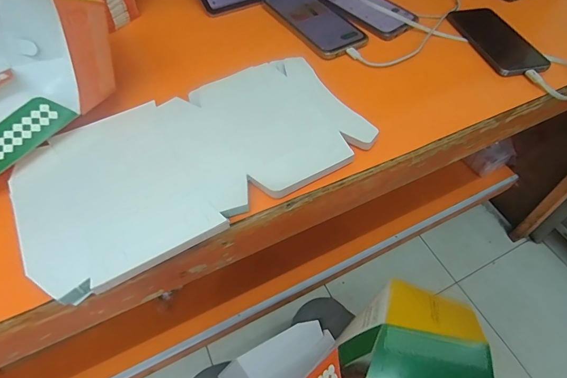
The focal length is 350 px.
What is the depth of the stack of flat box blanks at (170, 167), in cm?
35.1
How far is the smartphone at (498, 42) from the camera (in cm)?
52.3
